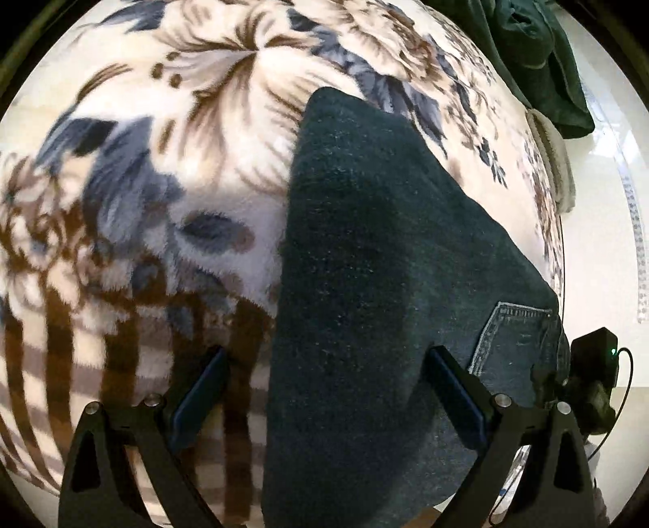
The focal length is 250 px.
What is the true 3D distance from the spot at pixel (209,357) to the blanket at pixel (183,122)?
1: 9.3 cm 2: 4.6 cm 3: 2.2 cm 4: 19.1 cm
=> 1
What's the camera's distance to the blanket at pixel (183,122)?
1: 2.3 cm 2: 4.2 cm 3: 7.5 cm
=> 3
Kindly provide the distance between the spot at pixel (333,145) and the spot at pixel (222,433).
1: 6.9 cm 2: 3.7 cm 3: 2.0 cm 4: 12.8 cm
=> 4
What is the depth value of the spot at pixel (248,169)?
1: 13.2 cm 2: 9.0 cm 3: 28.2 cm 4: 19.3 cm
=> 2
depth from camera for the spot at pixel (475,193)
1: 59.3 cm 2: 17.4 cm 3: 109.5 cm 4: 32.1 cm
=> 2
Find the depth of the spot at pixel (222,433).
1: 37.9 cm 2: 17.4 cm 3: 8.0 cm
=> 3
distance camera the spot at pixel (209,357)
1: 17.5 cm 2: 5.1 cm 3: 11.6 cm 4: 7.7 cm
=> 4
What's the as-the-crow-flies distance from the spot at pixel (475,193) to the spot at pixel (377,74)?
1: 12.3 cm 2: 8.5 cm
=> 1
